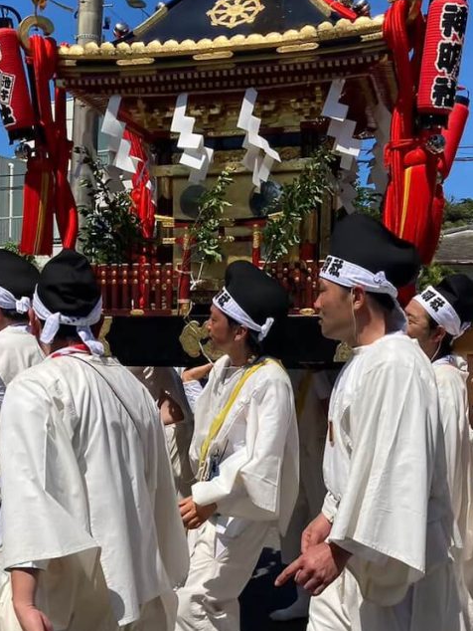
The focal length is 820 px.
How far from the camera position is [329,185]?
16.4ft

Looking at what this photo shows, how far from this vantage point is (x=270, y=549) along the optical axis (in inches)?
231

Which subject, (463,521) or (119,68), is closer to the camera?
(463,521)

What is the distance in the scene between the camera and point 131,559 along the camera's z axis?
2093 millimetres

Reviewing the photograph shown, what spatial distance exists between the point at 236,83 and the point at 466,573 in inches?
125

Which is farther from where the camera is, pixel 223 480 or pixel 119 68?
pixel 119 68

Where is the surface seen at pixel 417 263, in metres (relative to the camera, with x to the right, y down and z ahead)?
(0.51, -0.15, 2.36)

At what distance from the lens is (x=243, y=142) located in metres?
5.28

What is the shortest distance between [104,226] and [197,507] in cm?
275

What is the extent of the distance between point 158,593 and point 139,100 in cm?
389

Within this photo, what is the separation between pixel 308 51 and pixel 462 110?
1257mm

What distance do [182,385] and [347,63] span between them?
88.2 inches

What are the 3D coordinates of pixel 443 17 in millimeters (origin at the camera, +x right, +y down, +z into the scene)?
(1064, -1527, 4374)

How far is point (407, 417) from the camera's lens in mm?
2072

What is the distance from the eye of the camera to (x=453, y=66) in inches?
173

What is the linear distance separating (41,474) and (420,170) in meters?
3.08

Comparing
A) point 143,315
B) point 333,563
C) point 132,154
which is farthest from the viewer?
point 132,154

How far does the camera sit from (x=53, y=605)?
2.01 m

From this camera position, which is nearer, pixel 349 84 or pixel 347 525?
pixel 347 525

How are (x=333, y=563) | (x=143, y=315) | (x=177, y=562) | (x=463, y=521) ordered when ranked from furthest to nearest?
(x=143, y=315) → (x=463, y=521) → (x=177, y=562) → (x=333, y=563)

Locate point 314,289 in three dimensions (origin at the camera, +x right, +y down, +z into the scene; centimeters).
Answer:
(43, -14, 454)

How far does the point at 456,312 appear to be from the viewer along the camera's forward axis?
3.29 metres

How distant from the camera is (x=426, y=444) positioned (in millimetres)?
2061
